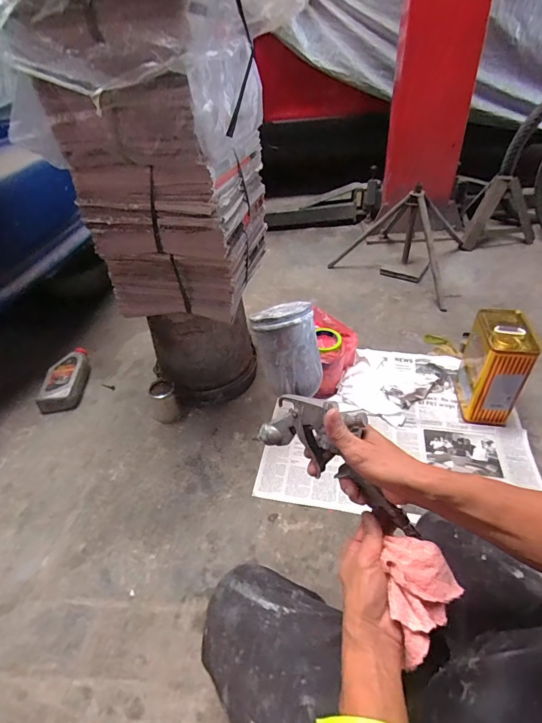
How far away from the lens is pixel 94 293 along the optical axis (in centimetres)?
162.3

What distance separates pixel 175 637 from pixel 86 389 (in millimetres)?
768

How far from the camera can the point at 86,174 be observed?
732 mm

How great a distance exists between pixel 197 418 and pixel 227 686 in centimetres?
69.3

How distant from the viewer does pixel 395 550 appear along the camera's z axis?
1.348 feet

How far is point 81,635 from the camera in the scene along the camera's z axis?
2.327 ft

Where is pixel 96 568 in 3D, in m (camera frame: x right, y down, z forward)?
(-0.356, 0.422, 0.779)

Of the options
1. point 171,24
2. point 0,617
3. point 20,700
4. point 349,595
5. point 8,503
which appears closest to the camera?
point 349,595

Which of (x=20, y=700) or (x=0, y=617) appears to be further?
(x=0, y=617)

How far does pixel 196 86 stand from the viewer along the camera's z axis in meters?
0.56

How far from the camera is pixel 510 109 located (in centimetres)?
199.9

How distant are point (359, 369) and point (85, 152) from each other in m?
0.86

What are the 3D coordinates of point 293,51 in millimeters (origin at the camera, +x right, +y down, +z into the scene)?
(113, -1528, 1884)

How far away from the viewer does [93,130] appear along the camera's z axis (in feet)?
2.11

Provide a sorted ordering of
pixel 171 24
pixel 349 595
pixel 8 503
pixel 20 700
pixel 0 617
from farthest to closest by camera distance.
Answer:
pixel 8 503 → pixel 0 617 → pixel 20 700 → pixel 171 24 → pixel 349 595

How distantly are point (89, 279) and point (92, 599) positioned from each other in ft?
4.08

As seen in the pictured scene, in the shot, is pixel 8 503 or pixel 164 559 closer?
pixel 164 559

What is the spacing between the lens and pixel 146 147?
65.3 cm

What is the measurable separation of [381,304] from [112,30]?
1154 mm

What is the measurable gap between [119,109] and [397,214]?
1.22m

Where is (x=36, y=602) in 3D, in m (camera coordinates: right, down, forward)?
(-0.456, 0.469, 0.742)

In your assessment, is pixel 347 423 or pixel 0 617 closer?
pixel 347 423

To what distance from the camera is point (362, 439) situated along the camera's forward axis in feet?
1.32
